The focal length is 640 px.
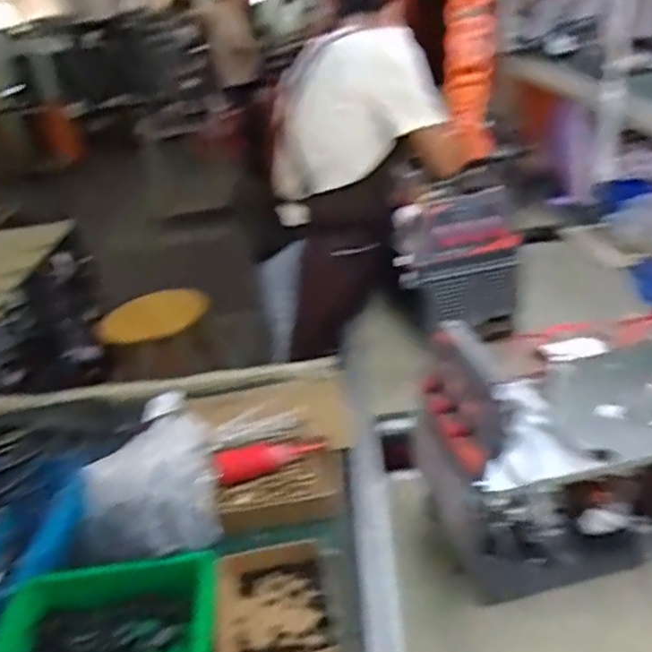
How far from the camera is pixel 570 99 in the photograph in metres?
2.076

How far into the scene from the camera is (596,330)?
847 mm

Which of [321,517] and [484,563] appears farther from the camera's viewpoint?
[321,517]

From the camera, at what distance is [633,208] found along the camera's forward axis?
5.864 ft

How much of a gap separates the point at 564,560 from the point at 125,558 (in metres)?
0.562

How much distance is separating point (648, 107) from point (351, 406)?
144.4 cm

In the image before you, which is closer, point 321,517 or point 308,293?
point 321,517

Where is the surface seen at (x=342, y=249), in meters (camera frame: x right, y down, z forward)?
(0.037, -0.169, 1.432)

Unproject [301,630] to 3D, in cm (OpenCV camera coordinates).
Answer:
(-3.0, 37.0, 77.3)

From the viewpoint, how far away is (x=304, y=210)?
144.2 centimetres

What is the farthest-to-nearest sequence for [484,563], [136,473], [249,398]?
1. [249,398]
2. [136,473]
3. [484,563]

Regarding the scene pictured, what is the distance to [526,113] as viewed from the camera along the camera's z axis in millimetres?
2130

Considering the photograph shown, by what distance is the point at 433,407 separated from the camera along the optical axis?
775 millimetres

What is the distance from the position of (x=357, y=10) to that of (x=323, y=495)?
50.00 inches

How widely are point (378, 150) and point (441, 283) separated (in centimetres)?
34.9

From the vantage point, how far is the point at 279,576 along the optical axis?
0.841 m

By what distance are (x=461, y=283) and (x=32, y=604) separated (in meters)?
0.941

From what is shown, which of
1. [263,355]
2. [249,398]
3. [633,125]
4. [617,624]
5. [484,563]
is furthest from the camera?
[633,125]

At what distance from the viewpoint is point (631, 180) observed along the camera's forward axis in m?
2.135

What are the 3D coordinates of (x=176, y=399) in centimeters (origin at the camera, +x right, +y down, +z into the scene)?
(-30.1, 15.0, 130.0)

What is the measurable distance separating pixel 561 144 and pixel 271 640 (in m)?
1.888

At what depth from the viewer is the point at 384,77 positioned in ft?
4.366

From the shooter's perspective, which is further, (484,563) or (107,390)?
(107,390)
